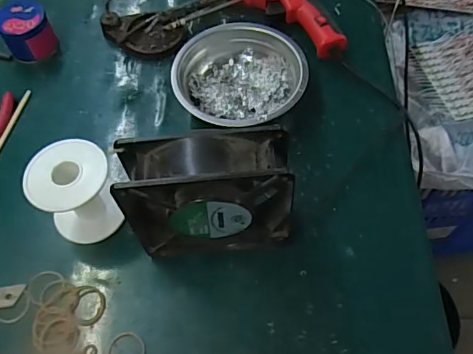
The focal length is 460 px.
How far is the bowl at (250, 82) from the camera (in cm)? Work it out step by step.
Edges: (170, 74), (308, 74)
Real size ≈ 13.6 cm
Size in the image = 308 − 170 = 138 px
Depth = focal length × real size / size in the image = 460 × 13.6 / 138 = 45.3 cm
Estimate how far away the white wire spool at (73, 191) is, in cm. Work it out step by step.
Edges: (55, 142), (85, 244)
Real size ≈ 9.0 cm
Size in the image = √((85 − 55)² + (244 − 142)²) = 106 px
Depth = focal length × real size / size in the image = 460 × 9.0 / 106 = 39.1 cm
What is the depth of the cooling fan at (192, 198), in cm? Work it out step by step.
Edges: (110, 191), (293, 191)
Real size ≈ 13.8 cm
Size in the image = 293 − 110 = 183 px
Depth = focal length × real size / size in the image = 460 × 13.8 / 183 = 34.7 cm
